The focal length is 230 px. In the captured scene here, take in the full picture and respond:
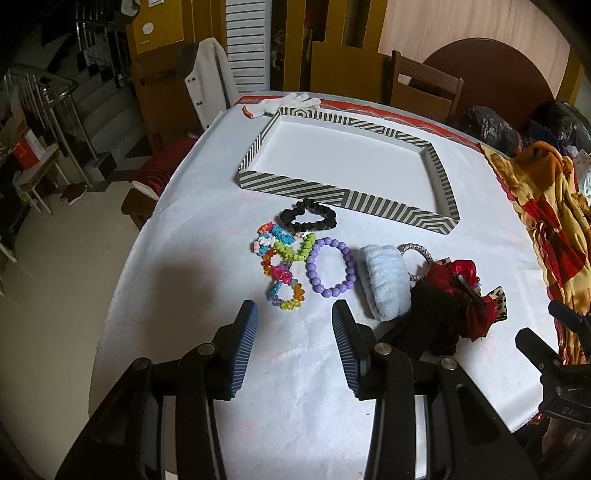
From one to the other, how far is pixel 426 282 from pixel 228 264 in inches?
9.28

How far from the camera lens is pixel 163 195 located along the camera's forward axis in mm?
324

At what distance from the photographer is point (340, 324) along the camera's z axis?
9.9 cm

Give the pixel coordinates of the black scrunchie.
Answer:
[308,218]

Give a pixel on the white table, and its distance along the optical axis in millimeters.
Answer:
(207, 229), 277 millimeters

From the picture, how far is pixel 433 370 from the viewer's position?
6.5 cm

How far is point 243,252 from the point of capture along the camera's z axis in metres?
0.263

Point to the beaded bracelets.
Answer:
(284, 258)

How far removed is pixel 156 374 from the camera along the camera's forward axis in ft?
0.205

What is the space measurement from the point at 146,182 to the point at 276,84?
0.844 m

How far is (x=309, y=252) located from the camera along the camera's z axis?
0.265 meters

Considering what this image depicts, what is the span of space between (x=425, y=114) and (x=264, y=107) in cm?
83.0

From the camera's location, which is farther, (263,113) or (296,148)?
(263,113)

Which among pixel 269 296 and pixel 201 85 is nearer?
pixel 269 296

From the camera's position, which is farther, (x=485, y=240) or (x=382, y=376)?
(x=485, y=240)

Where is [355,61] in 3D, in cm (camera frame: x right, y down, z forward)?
(26.1, -82.4, 72.2)

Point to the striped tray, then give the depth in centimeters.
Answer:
[399,210], 28.2 centimeters

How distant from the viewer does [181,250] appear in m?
0.259

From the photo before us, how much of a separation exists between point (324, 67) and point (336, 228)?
0.923 m

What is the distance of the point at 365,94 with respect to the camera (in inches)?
33.19

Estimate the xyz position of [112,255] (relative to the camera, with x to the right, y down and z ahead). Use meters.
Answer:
(-1.126, 0.047, 1.055)
